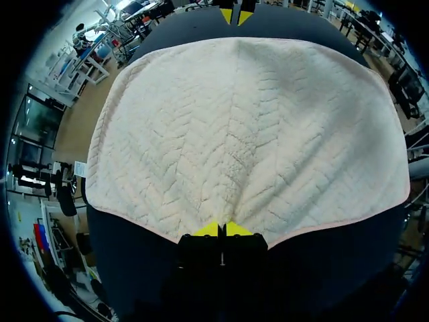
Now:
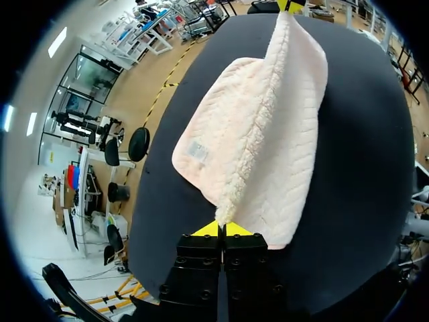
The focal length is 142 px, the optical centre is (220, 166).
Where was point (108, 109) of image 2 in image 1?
[57, 153]
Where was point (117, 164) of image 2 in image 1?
[75, 213]
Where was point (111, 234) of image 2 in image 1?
[98, 290]
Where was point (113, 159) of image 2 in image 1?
[69, 208]
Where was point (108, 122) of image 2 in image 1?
[59, 168]
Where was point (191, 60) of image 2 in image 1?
hidden
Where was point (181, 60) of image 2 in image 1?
hidden
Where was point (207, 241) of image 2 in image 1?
on the gripper
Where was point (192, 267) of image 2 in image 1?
on the gripper
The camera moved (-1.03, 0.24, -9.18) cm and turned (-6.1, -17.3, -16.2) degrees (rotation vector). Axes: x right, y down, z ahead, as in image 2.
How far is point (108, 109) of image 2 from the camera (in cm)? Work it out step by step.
Same point in image 1: (57, 153)
Lens distortion: too large to triangulate
Estimated depth: about 262.0 cm
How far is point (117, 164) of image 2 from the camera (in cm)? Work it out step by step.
Same point in image 1: (75, 213)
Lens distortion: too large to triangulate
Estimated depth: about 91.5 cm
